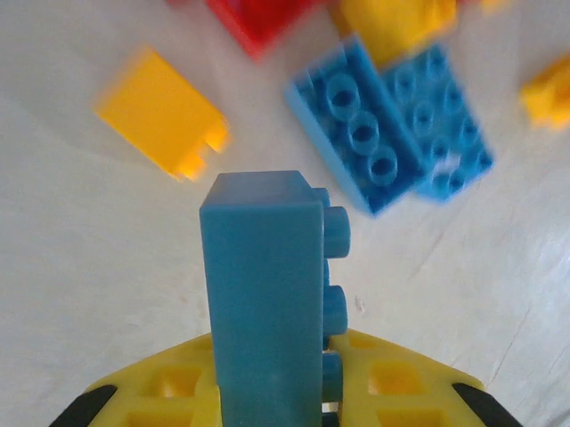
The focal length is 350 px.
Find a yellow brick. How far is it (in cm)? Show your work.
Pixel: (158, 113)
Endpoints: (140, 148), (192, 87)
Apparent size = sqrt((192 - 140)**2 + (148 - 87)**2) = 80 px
Actual size ~ 3.0 cm
Distance from the camera = focal length * actual size / apparent size = 350 * 3.0 / 80 = 13.1 cm
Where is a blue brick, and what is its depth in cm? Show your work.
Pixel: (339, 100)
Endpoints: (317, 62), (400, 194)
Apparent size = sqrt((400 - 317)**2 + (194 - 62)**2) = 156 px
Actual size ~ 6.2 cm
Distance from the camera = focal length * actual size / apparent size = 350 * 6.2 / 156 = 13.9 cm
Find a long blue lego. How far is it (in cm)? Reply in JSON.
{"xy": [272, 227], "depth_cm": 5.4}
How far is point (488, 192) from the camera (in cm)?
17.9
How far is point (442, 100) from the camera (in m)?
0.141
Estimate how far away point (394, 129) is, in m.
0.140
